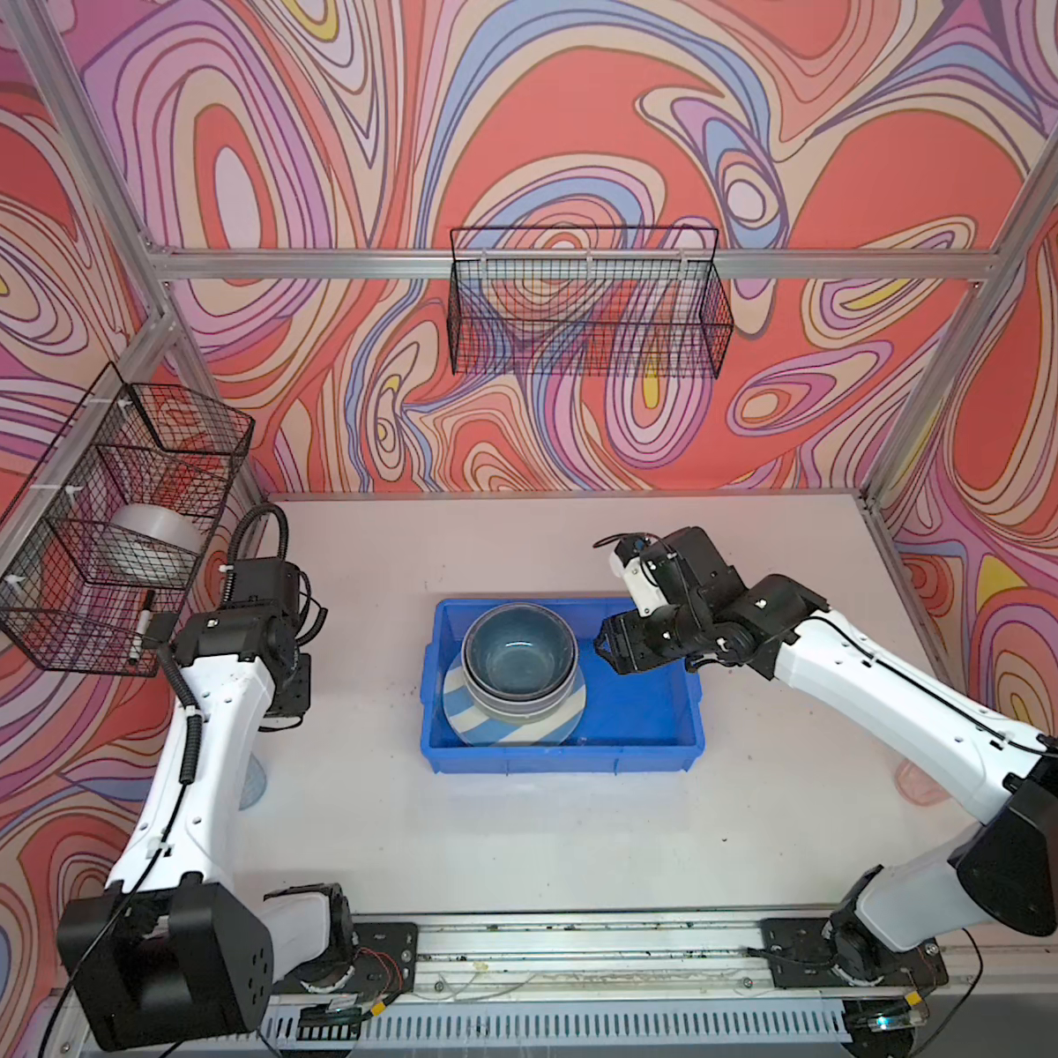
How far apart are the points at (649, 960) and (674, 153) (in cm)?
101.4
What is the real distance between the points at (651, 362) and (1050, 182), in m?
0.557
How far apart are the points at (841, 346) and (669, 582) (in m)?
0.682
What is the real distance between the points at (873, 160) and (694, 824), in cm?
90.9
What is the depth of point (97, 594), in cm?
76.6
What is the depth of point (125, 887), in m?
0.394
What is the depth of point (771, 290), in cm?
99.7
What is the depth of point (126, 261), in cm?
88.9
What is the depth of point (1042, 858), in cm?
41.3
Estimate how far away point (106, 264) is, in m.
0.853
